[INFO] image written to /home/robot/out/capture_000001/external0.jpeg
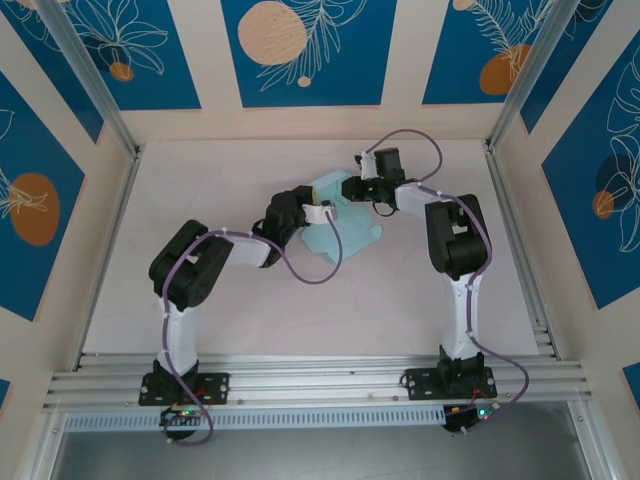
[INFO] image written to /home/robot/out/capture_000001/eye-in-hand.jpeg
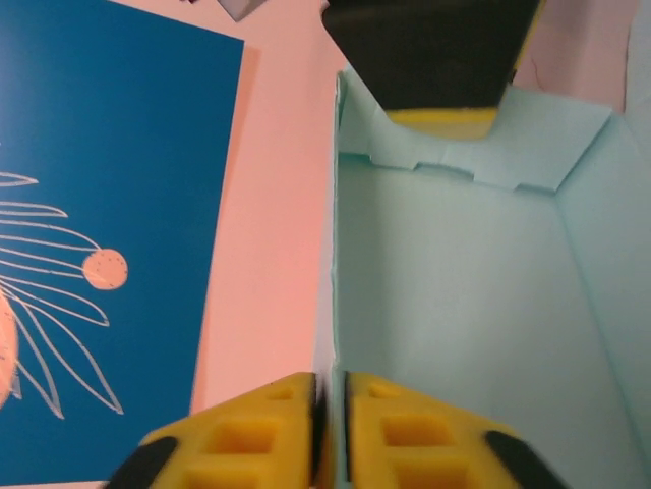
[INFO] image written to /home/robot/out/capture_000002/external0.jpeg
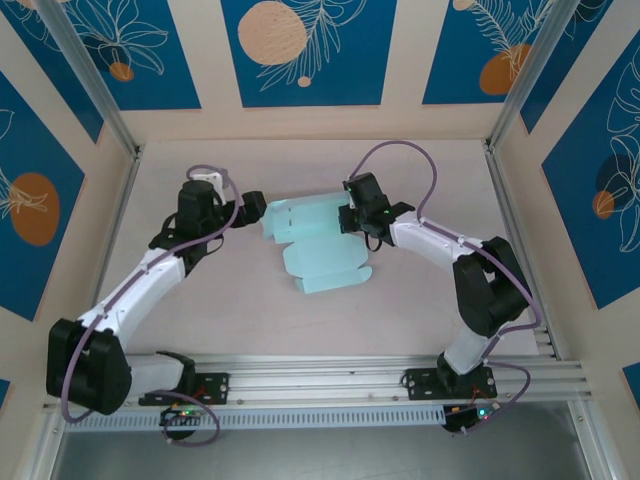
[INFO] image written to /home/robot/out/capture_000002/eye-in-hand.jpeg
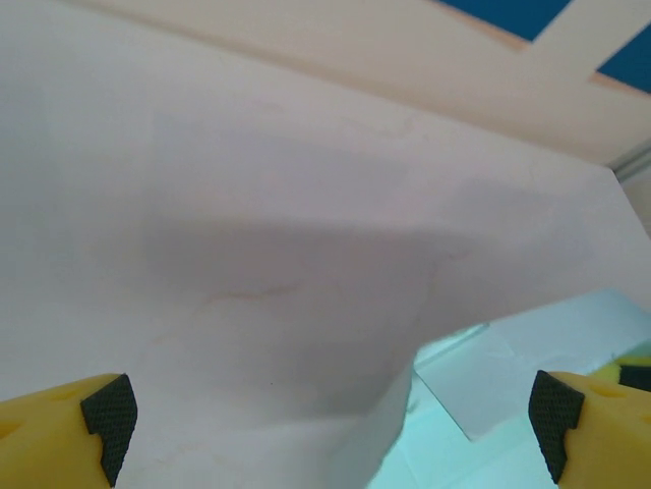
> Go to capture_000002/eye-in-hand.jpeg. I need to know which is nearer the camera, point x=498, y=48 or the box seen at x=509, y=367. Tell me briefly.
The box seen at x=509, y=367.
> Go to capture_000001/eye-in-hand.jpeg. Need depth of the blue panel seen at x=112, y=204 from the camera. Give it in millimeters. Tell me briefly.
Estimated at 346 millimetres.
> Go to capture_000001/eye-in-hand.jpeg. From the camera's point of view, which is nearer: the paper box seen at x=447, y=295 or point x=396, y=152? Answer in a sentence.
The nearer one is the paper box seen at x=447, y=295.
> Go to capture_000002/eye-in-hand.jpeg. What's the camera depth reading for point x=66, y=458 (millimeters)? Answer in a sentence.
Point x=66, y=458 sits about 72 millimetres away.
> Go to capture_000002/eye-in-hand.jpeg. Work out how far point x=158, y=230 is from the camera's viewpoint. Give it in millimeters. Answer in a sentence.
I'd estimate 311 millimetres.
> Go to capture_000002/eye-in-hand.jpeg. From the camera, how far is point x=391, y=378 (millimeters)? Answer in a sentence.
It's about 335 millimetres away.
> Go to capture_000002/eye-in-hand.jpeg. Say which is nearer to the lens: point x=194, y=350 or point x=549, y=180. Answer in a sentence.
Pretty sure it's point x=194, y=350.
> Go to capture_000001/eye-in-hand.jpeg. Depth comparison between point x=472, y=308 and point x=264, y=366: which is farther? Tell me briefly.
Point x=264, y=366, by depth.
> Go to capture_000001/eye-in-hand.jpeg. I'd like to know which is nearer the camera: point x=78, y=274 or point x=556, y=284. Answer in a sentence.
Point x=556, y=284 is nearer the lens.
